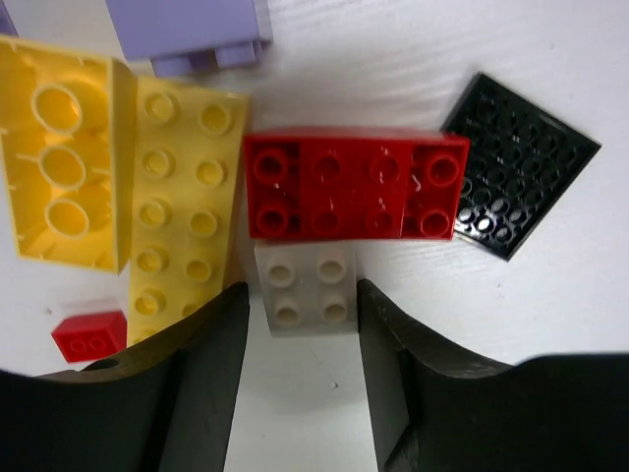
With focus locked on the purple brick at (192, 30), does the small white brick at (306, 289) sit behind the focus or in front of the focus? Behind the focus.
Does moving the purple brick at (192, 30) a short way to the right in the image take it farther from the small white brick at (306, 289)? No.
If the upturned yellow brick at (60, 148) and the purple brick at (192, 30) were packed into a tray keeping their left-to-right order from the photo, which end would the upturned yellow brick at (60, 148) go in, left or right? Left.
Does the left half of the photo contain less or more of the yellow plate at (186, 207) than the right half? More.
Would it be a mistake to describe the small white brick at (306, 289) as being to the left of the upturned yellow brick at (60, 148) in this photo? Yes.
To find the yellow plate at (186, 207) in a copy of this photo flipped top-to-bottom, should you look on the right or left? Left.
